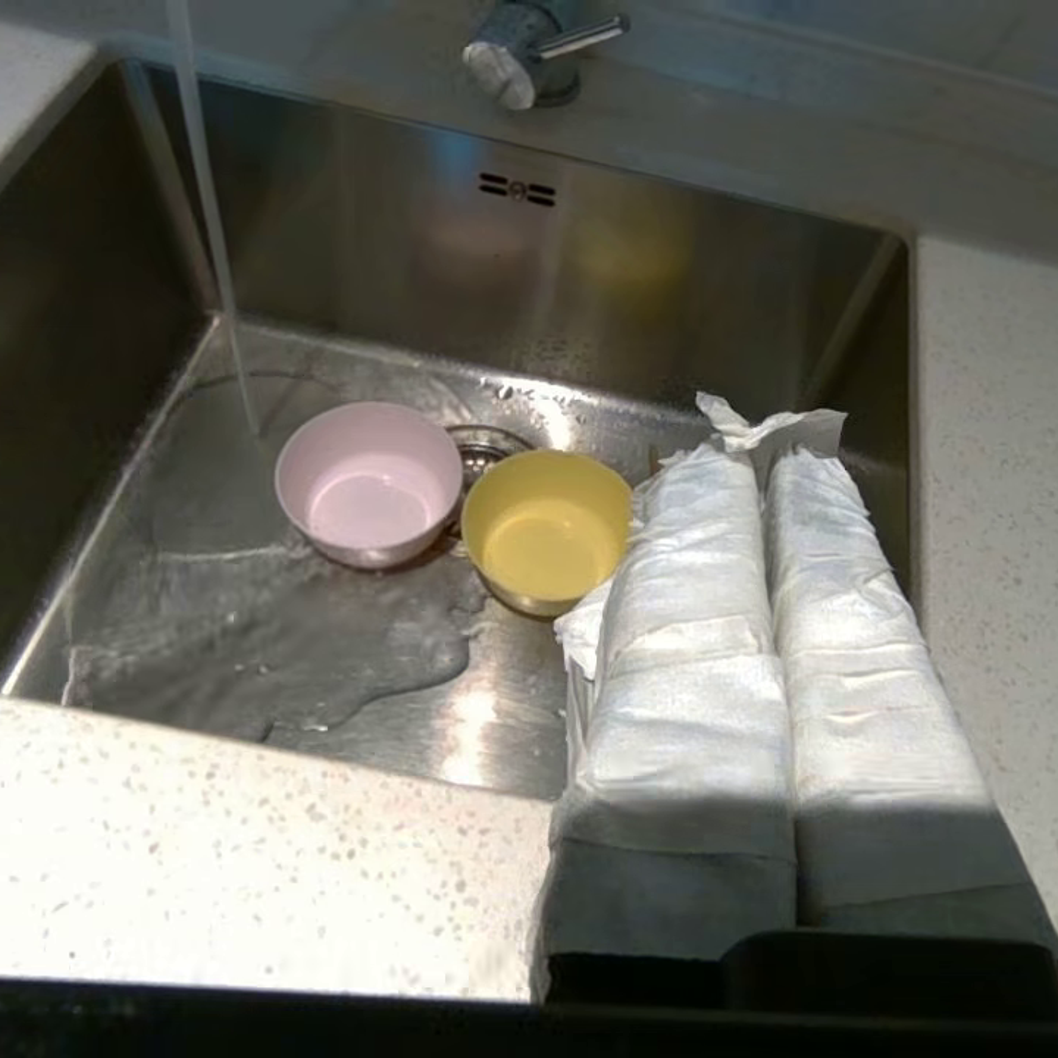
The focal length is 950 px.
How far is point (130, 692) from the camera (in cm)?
58.0
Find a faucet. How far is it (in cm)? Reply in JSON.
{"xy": [516, 49], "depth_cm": 51.8}
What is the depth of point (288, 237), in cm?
66.6
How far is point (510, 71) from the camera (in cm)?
52.9
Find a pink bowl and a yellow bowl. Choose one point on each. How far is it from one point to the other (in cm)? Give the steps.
Pink bowl: pixel (366, 479), depth ~ 67.8 cm
Yellow bowl: pixel (548, 504), depth ~ 67.9 cm
Difference across the image ~ 13.2 cm
Depth difference = 67.9 - 67.8 = 0.1 cm
Total distance = sqrt(difference across the image**2 + depth difference**2) = sqrt(13.2**2 + 0.1**2) = 13.2 cm
